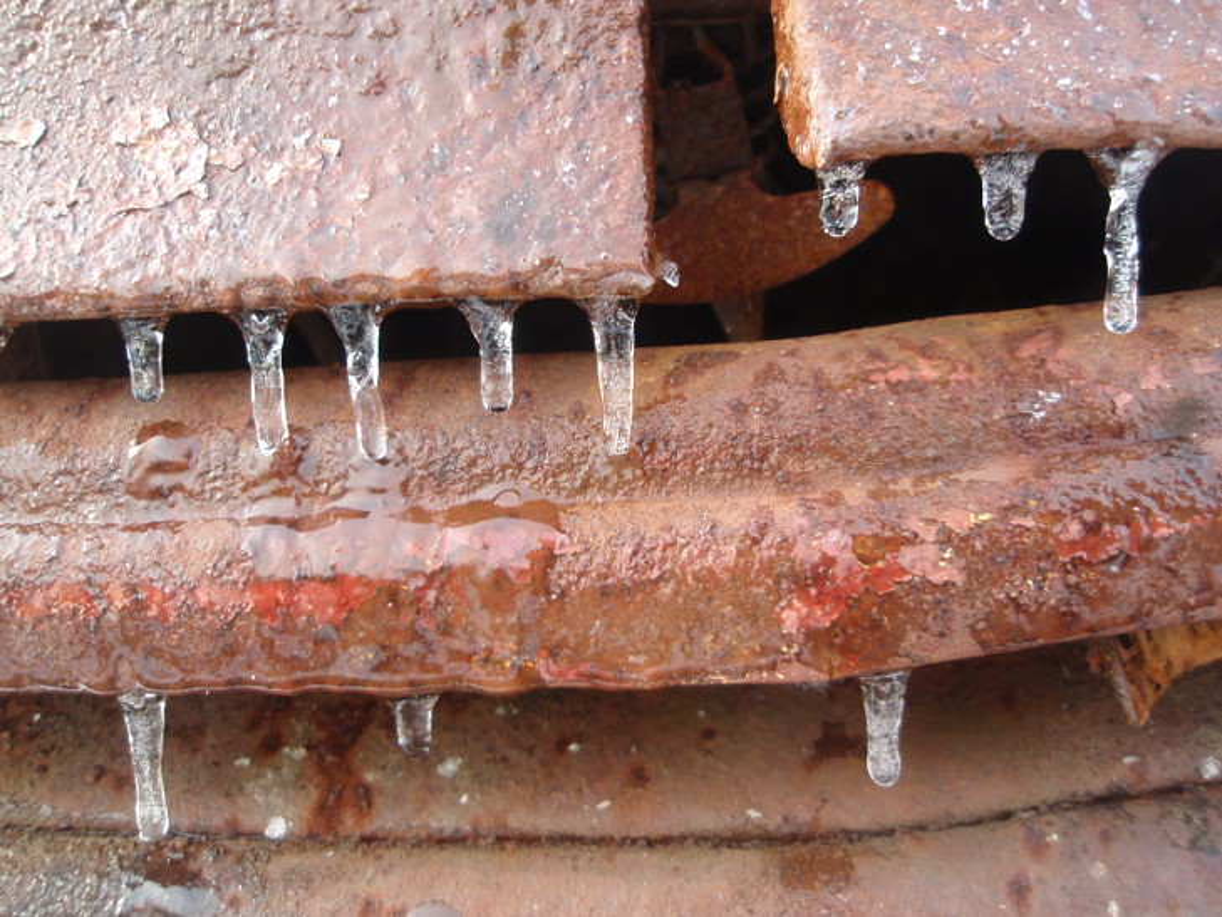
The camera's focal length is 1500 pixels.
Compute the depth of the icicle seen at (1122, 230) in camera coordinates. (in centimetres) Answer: I'd say 24.7 centimetres.
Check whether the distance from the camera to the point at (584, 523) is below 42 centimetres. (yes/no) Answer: yes
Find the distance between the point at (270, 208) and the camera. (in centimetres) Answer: Roughly 24.0 centimetres from the viewpoint.
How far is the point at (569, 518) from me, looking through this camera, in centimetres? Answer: 25.0 centimetres from the camera.
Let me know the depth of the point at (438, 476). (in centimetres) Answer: Depth: 25.8 centimetres.
